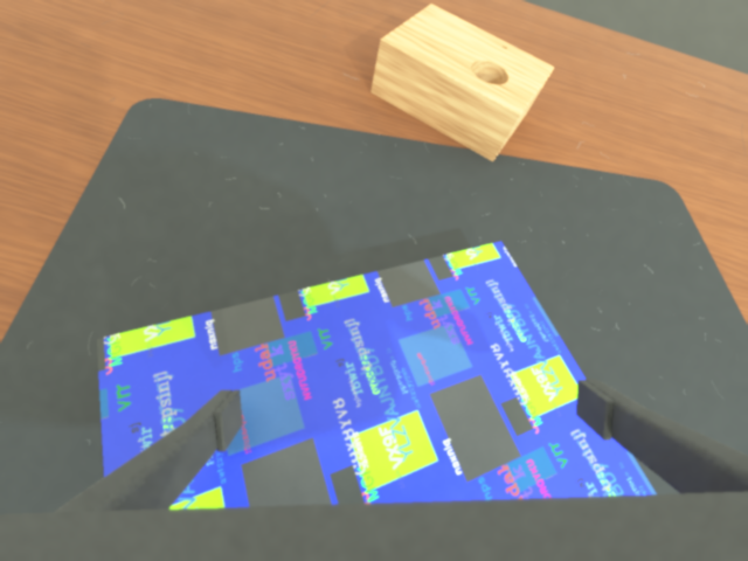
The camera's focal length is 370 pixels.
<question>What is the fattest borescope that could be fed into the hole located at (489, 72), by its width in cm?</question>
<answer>2.6</answer>
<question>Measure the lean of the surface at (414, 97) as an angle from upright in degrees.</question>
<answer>0</answer>
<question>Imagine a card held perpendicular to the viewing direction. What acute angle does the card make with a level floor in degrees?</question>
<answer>31</answer>
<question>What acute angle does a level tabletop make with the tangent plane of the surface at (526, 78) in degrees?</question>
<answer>0</answer>
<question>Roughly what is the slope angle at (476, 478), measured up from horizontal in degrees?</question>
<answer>0</answer>
